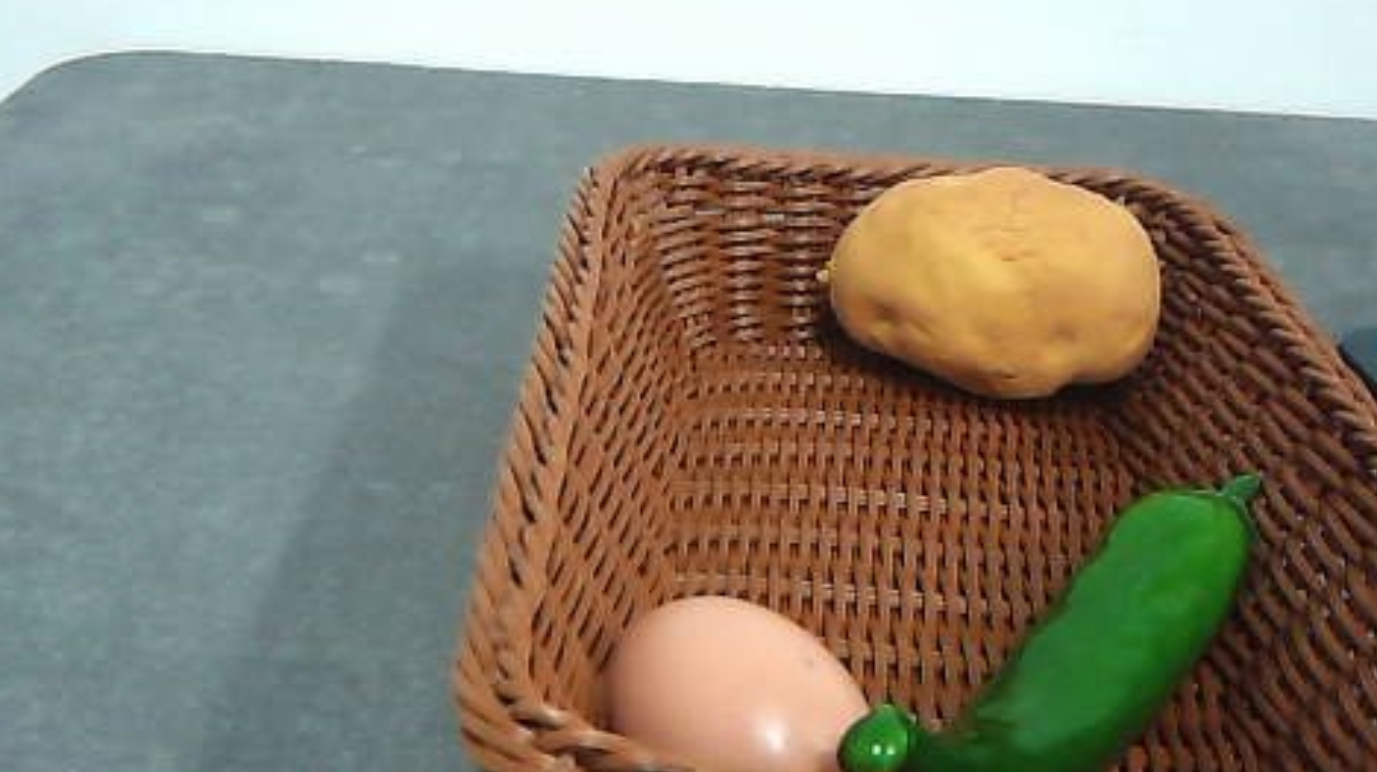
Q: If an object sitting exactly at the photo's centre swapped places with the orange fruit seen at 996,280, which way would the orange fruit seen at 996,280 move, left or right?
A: left
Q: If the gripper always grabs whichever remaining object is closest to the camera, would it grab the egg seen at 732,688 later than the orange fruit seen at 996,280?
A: no
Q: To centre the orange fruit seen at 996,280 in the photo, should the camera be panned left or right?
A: right
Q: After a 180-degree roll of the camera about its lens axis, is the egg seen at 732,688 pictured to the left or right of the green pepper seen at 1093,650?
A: right
